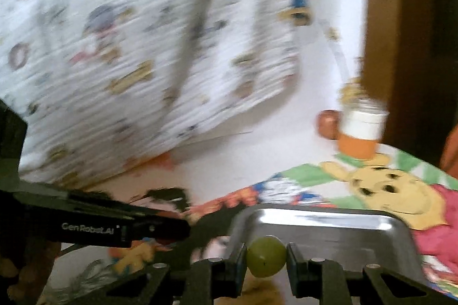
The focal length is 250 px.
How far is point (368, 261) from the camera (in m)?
0.244
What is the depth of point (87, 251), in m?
0.232
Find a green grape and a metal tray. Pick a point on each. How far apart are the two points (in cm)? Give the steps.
Green grape: pixel (266, 252), depth ≈ 14.0 cm
Metal tray: pixel (354, 239), depth ≈ 27.2 cm
Difference in the image plane ≈ 10.2 cm
Depth difference = 27.2 - 14.0 = 13.2 cm
Straight-line distance = √(difference in the image plane² + depth difference²) = √(10.2² + 13.2²) = 16.7 cm
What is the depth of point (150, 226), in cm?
18.2
